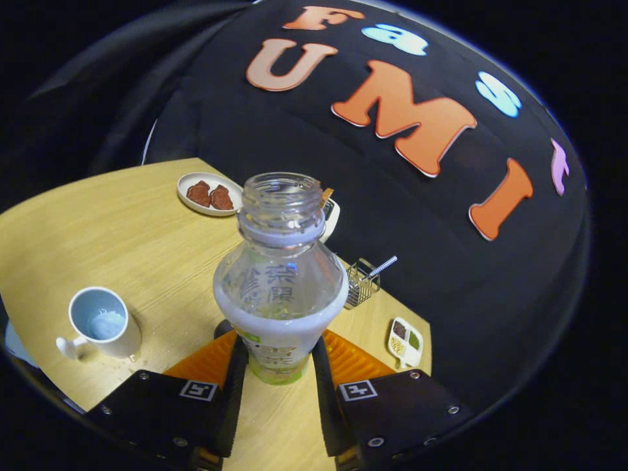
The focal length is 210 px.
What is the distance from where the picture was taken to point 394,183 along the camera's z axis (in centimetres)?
54.3

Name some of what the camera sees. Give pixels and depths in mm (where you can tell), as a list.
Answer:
- table (120, 229): 296 mm
- cup (100, 322)
- bottle (279, 287): 76 mm

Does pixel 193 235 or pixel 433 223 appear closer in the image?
pixel 193 235

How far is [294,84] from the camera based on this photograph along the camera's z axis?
0.511 m

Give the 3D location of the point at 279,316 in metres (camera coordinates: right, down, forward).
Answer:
(-0.012, 0.035, 0.074)

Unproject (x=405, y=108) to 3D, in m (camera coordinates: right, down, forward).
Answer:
(0.265, -0.392, 0.441)

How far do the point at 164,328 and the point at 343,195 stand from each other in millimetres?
560

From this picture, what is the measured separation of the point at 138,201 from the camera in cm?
37.7

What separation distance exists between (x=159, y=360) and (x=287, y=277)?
10.99 inches

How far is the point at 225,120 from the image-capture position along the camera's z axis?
64.4 cm

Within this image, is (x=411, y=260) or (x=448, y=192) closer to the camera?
(x=448, y=192)

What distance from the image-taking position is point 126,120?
1.548 ft

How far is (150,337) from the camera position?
0.201 meters

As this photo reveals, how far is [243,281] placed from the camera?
0.077 m

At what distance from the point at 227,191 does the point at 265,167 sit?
16.1 centimetres

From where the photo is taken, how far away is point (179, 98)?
0.643m

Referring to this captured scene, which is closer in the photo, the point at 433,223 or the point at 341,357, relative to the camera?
the point at 341,357

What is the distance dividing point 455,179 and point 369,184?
0.835 feet
